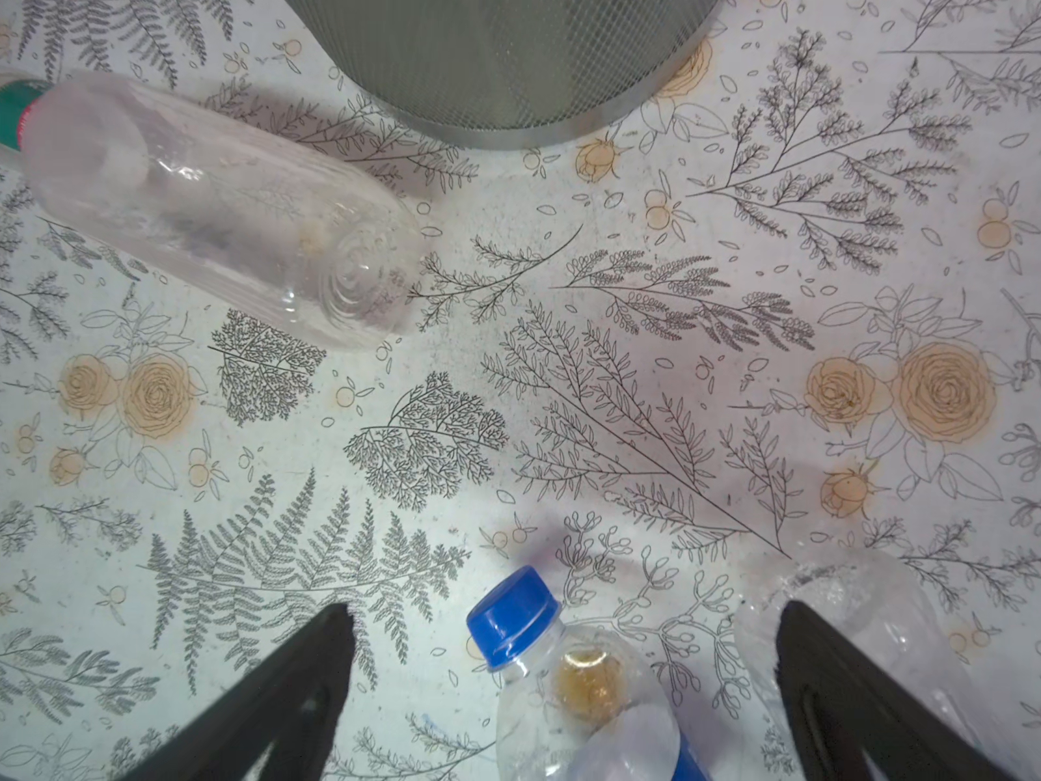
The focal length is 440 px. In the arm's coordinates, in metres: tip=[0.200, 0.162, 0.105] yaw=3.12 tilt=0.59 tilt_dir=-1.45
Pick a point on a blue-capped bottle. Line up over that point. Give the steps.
Blue-capped bottle: at (583, 722)
Where the gripper would land: (589, 535)
Error right in the picture ≈ 0.001 m
Error up in the picture ≈ -0.046 m
Picture right, in the arm's axes = (cos(yaw), sin(yaw)) = (cos(3.12), sin(3.12)) = (-1.000, 0.022)
Picture up, in the arm's axes = (-sin(yaw), cos(yaw)) = (-0.022, -1.000)
Move = error right · picture right + error up · picture up = 0.001 · (-1.000, 0.022) + (-0.046) · (-0.022, -1.000) = (0.000, 0.046) m
Goal = tip + move = (0.200, 0.162) + (0.000, 0.046) = (0.200, 0.208) m
Length of the move = √(0.000² + 0.046²) = 0.046 m
Lined up already (within 0.02 m)? 0.046 ≥ 0.02, so no
